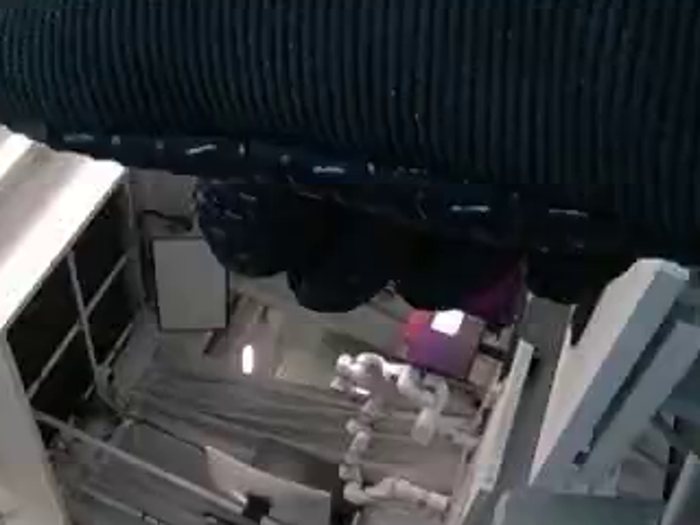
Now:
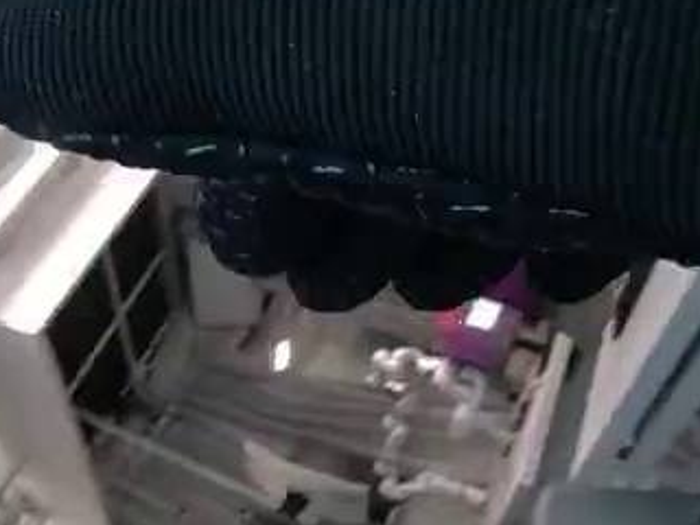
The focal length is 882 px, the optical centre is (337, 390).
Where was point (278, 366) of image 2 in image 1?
[243, 370]
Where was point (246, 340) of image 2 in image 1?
[210, 344]
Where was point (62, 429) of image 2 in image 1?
[21, 432]
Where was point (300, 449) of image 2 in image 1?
[263, 454]
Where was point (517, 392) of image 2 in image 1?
[480, 398]
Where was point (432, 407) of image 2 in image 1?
[395, 413]
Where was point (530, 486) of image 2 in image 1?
[490, 492]
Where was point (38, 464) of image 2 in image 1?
out of view
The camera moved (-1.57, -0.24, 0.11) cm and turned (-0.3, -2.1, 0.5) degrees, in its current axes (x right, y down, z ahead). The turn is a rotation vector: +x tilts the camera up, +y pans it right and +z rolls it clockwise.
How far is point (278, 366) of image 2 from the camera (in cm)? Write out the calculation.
Same point in image 1: (243, 370)
Lens distortion: small
Corrected for the turn = (243, 370) rotated by (0.3, 2.1, -0.5) degrees = (275, 366)
Disparity in x = 275 - 278 = -3 px, too small to triangulate
Depth: about 493.7 cm
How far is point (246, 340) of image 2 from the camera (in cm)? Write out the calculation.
Same point in image 1: (210, 344)
Lens distortion: small
Corrected for the turn = (210, 344) rotated by (0.3, 2.1, -0.5) degrees = (242, 341)
Disparity in x = 242 - 246 = -4 px, too small to triangulate
Depth: about 504.8 cm
